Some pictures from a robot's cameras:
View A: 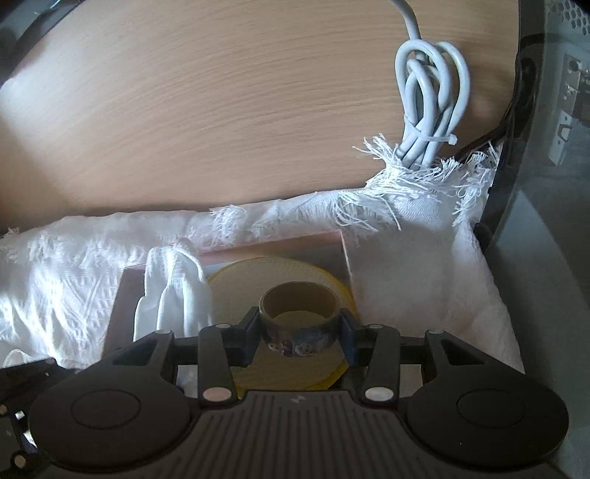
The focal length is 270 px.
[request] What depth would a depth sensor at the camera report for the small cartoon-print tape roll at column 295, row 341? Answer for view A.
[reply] Approx. 11.3 centimeters.
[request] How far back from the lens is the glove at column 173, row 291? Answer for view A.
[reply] Approx. 15.6 centimeters.
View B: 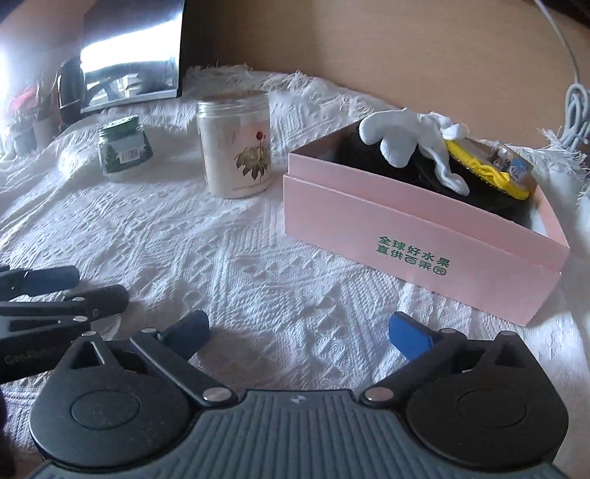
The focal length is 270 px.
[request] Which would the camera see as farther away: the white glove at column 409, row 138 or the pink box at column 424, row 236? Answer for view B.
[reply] The white glove.
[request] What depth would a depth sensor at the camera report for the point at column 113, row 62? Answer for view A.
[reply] Approx. 13.7 centimeters.
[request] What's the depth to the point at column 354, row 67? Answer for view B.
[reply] Approx. 34.4 centimeters.
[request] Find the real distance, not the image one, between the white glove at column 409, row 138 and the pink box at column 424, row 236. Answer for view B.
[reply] Approx. 8.9 centimeters.
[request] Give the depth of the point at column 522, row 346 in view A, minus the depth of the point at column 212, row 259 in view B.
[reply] -7.7 centimeters.
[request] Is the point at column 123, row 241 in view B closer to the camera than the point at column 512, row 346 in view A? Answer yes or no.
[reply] No.
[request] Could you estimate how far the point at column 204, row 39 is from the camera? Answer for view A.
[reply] Approx. 13.7 centimeters.
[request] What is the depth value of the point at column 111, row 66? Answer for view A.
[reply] Approx. 13.9 centimeters.
